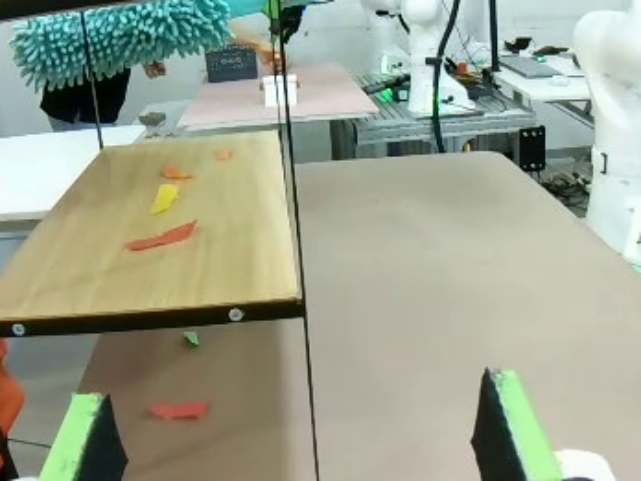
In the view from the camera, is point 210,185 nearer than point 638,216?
Yes

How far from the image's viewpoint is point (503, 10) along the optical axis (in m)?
3.667

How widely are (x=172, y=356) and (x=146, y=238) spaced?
0.628ft

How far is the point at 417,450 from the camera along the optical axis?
0.478 metres

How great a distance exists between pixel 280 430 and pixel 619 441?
0.264 metres

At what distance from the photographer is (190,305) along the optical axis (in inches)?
14.21

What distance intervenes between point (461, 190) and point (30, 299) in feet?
2.410

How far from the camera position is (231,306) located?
36.2 centimetres

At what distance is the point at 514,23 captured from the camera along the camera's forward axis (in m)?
3.697

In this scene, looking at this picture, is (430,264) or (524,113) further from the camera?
(524,113)

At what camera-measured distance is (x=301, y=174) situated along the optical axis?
1100 millimetres

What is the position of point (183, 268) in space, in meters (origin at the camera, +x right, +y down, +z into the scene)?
(-0.085, 0.018, 0.408)

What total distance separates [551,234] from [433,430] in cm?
41.8

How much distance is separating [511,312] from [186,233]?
357 mm

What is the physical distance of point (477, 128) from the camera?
208.0cm

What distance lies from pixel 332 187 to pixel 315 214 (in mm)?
108

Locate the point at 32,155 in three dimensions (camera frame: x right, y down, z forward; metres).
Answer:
(-0.635, -0.184, 1.372)

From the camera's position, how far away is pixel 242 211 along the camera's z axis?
49.6cm

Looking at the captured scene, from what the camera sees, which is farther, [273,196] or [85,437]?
[273,196]

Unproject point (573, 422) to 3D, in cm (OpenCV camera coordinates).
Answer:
(20.1, 14.4, 48.9)

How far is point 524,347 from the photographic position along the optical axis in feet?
1.960

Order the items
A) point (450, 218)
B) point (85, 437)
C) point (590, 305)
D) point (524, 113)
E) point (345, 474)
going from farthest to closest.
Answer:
1. point (524, 113)
2. point (450, 218)
3. point (590, 305)
4. point (345, 474)
5. point (85, 437)

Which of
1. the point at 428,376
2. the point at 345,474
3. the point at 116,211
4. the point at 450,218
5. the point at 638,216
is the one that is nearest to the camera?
the point at 345,474
